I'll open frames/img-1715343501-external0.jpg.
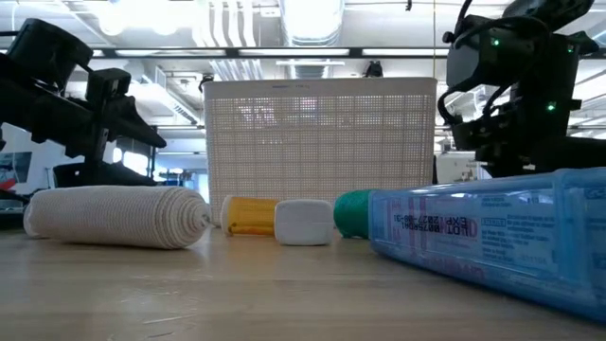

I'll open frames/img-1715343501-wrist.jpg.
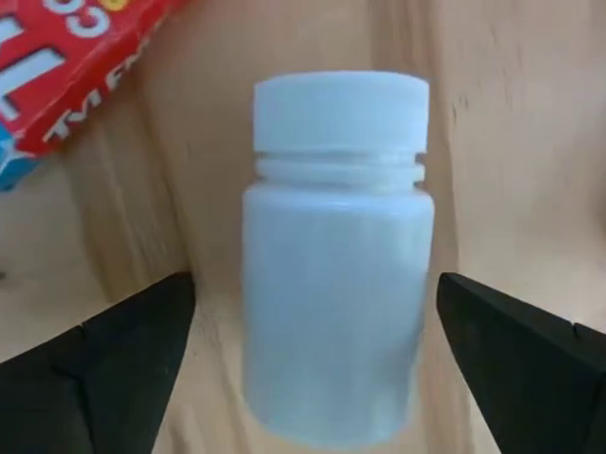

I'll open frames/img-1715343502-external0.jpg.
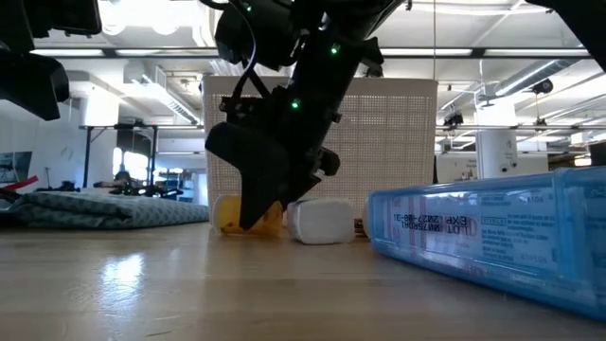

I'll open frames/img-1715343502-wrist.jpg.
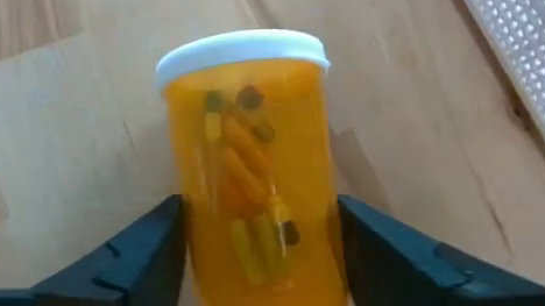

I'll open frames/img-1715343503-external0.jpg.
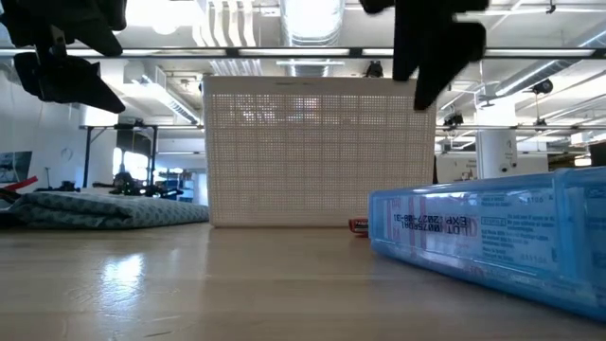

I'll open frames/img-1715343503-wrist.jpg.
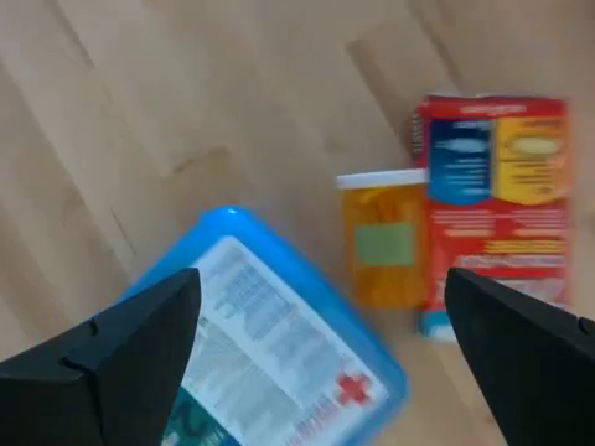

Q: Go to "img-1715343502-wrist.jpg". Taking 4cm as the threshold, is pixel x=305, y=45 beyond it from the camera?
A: yes
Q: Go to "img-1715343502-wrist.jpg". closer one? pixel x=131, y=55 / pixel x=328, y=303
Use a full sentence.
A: Out of pixel x=131, y=55 and pixel x=328, y=303, closest to the camera is pixel x=328, y=303.
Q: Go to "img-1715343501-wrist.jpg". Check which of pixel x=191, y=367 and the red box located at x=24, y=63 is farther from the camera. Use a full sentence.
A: Of the pair pixel x=191, y=367 and the red box located at x=24, y=63, the one farther out is pixel x=191, y=367.
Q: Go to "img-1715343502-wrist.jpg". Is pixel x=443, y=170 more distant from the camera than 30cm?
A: no
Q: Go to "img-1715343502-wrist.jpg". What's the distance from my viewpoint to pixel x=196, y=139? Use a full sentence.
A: In camera coordinates, pixel x=196, y=139 has a depth of 9.4cm.
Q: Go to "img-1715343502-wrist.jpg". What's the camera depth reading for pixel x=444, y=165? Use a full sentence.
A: In camera coordinates, pixel x=444, y=165 has a depth of 14.2cm.
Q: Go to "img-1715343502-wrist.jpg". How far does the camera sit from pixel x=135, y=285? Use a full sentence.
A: Pixel x=135, y=285 is at a depth of 6.0cm.
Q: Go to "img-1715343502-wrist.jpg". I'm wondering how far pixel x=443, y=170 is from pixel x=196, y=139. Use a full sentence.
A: The straight-line distance between pixel x=196, y=139 and pixel x=443, y=170 is 9.3cm.
